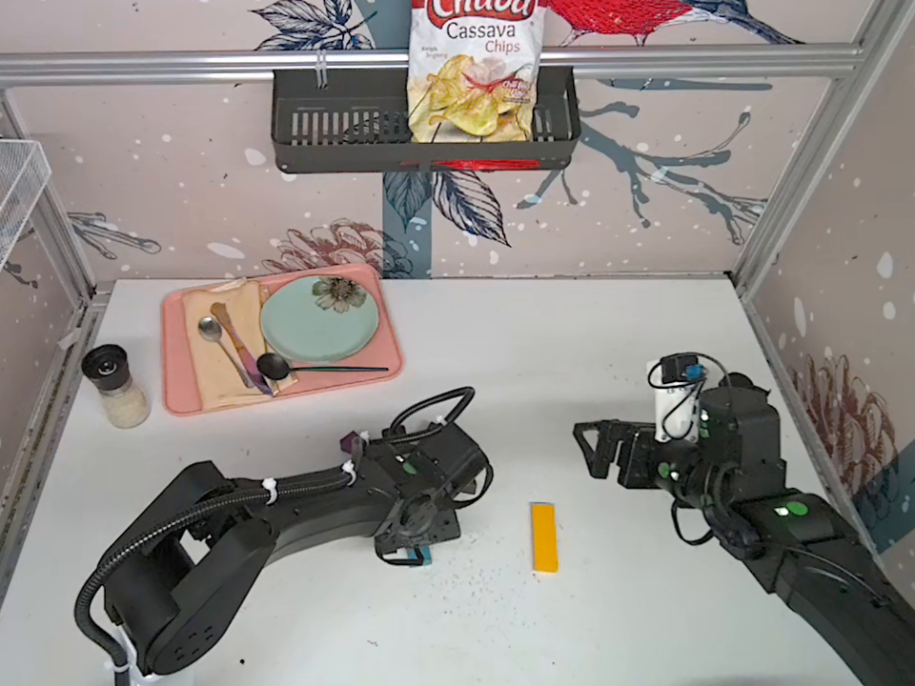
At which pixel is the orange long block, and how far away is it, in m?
(546, 522), 0.942 m
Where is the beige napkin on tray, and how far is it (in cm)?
(223, 386), 107.7 cm
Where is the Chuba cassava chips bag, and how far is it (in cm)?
(477, 6), 83.9 cm
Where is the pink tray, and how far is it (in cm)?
(382, 354), 112.1 cm
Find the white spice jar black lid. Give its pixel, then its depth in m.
(123, 400), 0.998 m
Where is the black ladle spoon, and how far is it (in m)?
(269, 366), 1.085 m
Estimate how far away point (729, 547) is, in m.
0.595
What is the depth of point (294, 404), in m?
1.062
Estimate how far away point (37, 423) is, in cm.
110.5
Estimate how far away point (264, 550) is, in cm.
48.0
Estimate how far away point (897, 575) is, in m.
0.929
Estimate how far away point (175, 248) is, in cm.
121.9
